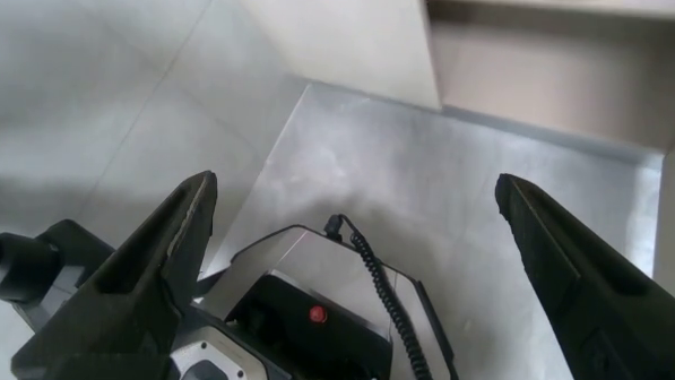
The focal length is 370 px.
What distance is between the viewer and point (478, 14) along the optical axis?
2.625 feet

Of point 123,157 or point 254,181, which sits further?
point 254,181

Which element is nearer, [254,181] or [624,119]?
[624,119]

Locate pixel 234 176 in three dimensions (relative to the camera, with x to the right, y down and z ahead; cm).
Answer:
(-26.8, -3.4, 96.8)

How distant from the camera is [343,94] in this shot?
1.010 meters

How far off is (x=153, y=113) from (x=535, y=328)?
845mm

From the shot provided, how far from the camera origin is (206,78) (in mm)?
805

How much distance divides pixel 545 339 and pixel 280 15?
804 millimetres

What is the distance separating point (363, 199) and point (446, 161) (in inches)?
8.28

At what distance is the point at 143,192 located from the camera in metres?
0.786

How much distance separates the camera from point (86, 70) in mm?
627

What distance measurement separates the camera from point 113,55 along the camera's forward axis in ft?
2.134

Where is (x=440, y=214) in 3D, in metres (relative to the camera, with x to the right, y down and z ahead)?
(0.226, 0.054, 0.819)

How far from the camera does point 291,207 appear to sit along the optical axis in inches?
37.82

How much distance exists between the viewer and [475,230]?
780 millimetres

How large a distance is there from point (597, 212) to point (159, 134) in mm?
882

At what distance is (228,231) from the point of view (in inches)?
39.92

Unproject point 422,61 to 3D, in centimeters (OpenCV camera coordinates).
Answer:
(15.5, -23.5, 68.3)

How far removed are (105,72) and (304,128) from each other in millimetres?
491

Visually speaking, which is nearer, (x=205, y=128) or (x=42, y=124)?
(x=42, y=124)

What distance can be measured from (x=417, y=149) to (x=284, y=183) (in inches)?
14.01
